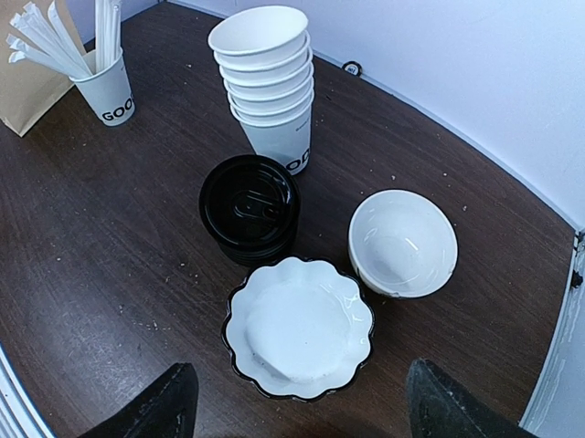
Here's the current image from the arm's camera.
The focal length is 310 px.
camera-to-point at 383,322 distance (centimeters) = 31.6
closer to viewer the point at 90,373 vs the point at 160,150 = point at 90,373
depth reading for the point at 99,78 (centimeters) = 33.7
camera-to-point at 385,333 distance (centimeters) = 31.0
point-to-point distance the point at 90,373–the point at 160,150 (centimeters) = 31.0
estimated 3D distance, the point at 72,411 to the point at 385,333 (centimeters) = 36.9
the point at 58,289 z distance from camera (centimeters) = 30.2
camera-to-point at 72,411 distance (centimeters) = 23.7
